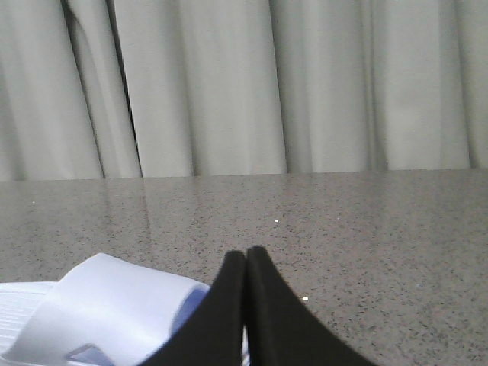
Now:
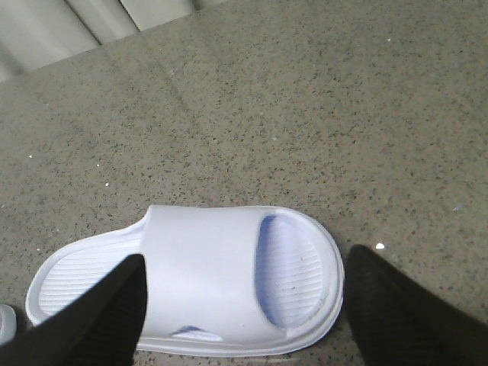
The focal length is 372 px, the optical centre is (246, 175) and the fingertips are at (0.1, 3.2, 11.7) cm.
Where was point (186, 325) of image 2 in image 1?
[88, 343]
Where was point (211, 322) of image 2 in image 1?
[115, 345]
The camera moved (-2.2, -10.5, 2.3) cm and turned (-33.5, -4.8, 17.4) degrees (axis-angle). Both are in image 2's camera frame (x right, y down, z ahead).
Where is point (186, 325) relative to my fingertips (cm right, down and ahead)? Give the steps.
Match in image 1: (88, 343)
Lens distortion: small
With the camera's turn undone = (88, 343) rotated by (33.5, 4.8, -17.4) degrees = (157, 146)
Parallax in y = 146 - 325 = -179 px
Pixels from centre = 146 - 175 = -29 px
Depth = (focal length · move down - pixels from centre · move ahead) / parallax = (372 · (-10.5) - (-29) · 2.3) / (-179) = (-3906 - (-66.7)) / (-179) = -3839.3 / (-179) = 21.4 cm
Right of the camera = (x - centre x) · depth / focal length = (186 - 246) · 21.4 / 372 = -3.5 cm
Down from the camera = (y - centre y) · depth / focal length = (325 - 175) · 21.4 / 372 = 8.6 cm
From the fingertips = (right, down, depth) - fingertips = (-3.5, 8.6, 21.4) - (0.1, 3.2, 11.7) = (-3.6, 5.4, 9.7) cm
Would closing now pinch that exact spot? no
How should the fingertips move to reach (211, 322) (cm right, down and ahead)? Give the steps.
Match in image 1: (115, 345)
Lens distortion: small
With the camera's turn undone = (115, 345) rotated by (33.5, 4.8, -17.4) degrees = (179, 141)
Parallax in y = 141 - 322 = -181 px
Pixels from centre = 141 - 175 = -34 px
Depth = (focal length · move down - pixels from centre · move ahead) / parallax = (372 · (-10.5) - (-34) · 2.3) / (-181) = (-3906 - (-78.2)) / (-181) = -3827.8 / (-181) = 21.1 cm
Right of the camera = (x - centre x) · depth / focal length = (211 - 246) · 21.1 / 372 = -2.0 cm
Down from the camera = (y - centre y) · depth / focal length = (322 - 175) · 21.1 / 372 = 8.3 cm
From the fingertips = (right, down, depth) - fingertips = (-2.0, 8.3, 21.1) - (0.1, 3.2, 11.7) = (-2.1, 5.1, 9.4) cm
Would closing now pinch that exact spot? no
